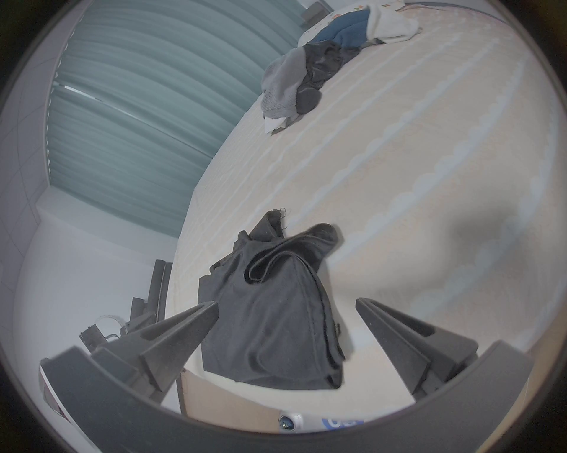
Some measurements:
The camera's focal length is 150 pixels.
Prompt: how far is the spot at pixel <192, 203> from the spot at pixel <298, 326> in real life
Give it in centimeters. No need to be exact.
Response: ~125 cm

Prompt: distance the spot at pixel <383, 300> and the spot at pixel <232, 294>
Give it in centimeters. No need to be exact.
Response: ~20 cm

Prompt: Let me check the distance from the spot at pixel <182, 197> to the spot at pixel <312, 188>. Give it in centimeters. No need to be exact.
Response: ~210 cm

